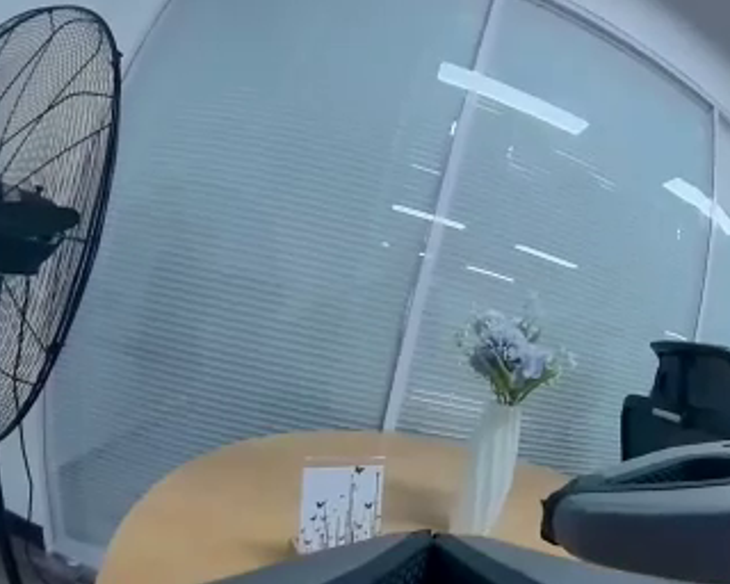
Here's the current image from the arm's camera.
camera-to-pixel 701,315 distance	0.96 meters.
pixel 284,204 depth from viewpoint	0.98 meters.
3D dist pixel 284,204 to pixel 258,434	0.64 meters.
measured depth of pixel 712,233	1.00 meters.
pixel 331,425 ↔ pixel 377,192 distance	0.66 meters.
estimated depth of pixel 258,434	0.91 meters.
